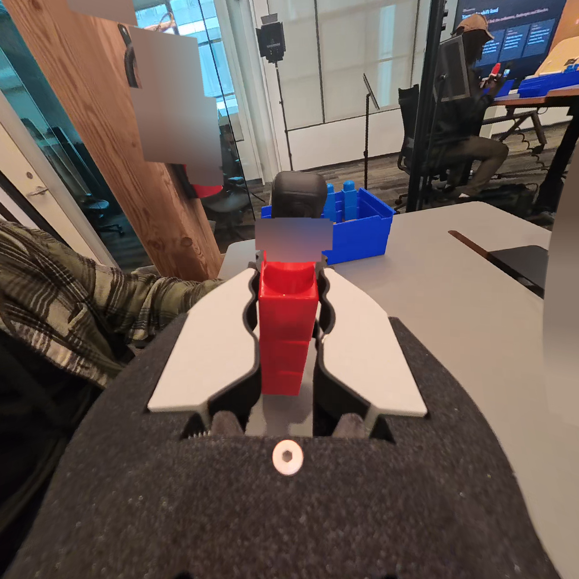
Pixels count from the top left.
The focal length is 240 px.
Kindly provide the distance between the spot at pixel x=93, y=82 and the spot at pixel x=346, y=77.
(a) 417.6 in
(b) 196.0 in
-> (b)
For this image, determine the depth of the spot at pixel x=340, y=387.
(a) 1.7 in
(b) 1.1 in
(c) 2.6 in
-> (c)
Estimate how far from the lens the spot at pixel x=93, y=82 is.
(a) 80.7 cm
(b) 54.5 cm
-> (b)
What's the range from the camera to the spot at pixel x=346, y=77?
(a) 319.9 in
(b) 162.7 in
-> (b)
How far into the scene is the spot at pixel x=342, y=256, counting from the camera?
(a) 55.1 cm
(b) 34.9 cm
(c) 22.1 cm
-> (a)
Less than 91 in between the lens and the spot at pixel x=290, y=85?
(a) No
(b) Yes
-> (a)
